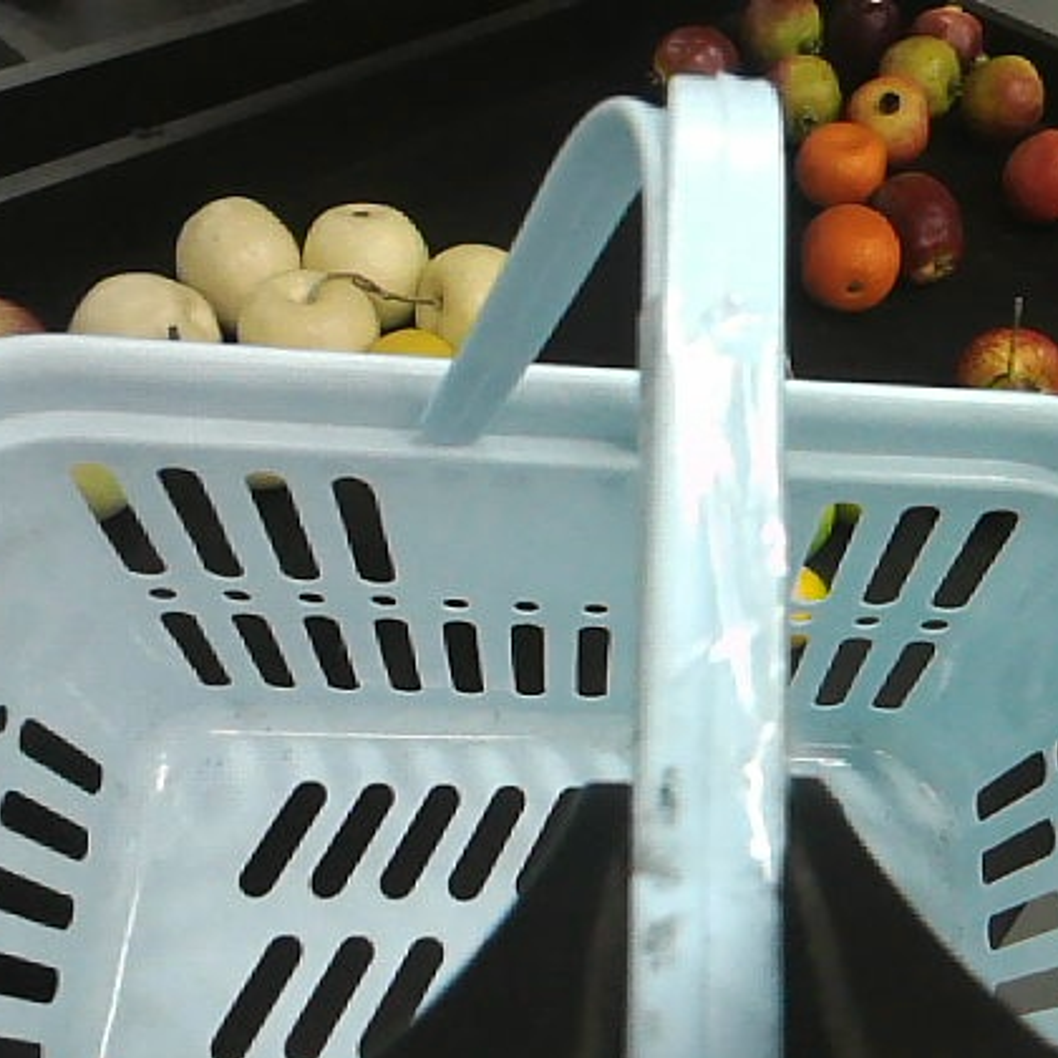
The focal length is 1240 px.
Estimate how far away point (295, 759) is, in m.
0.342
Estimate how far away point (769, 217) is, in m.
0.126
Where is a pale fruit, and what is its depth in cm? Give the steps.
Pixel: (235, 245)
Edges: (195, 212), (260, 282)
Apparent size = √((260 - 195)² + (282 - 212)²) = 96 px
Real size ≈ 6.3 cm
Depth = focal length × real size / apparent size = 1240 × 6.3 / 96 = 81.4 cm
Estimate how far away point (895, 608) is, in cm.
29.9
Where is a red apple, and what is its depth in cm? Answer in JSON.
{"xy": [1008, 358], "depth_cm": 83.3}
